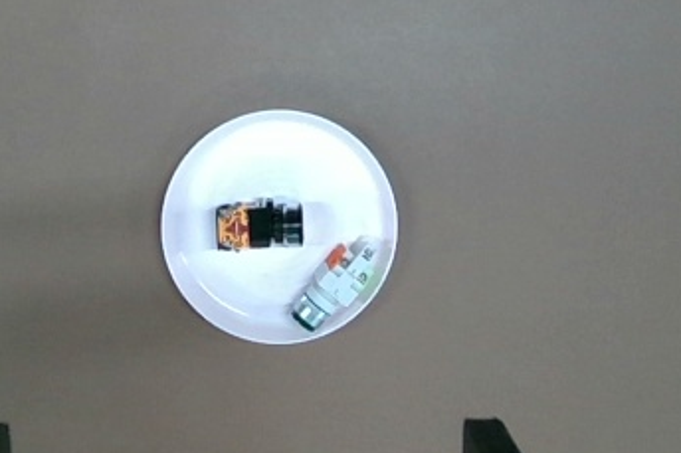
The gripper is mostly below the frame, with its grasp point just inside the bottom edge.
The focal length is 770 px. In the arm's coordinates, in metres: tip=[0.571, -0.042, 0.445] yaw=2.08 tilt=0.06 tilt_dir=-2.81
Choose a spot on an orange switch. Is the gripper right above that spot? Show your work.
Orange switch: pixel (260, 224)
Where the gripper would land: (262, 203)
Error right in the image: about -0.002 m
Error up in the image: about -0.014 m
Image right, in the arm's axes = (cos(yaw), sin(yaw)) = (cos(2.08), sin(2.08)) = (-0.487, 0.873)
Image up, in the arm's axes = (-sin(yaw), cos(yaw)) = (-0.873, -0.487)
Move = error right * image right + error up * image up = -0.002 * (-0.487, 0.873) + (-0.014) * (-0.873, -0.487) = (0.013, 0.005) m
New position = tip + move = (0.571, -0.042) + (0.013, 0.005) = (0.584, -0.037) m
Distance to move = sqrt(0.013^2 + 0.005^2) = 0.014 m
Lined up (within 0.02 m)? 0.014 < 0.02, so yes
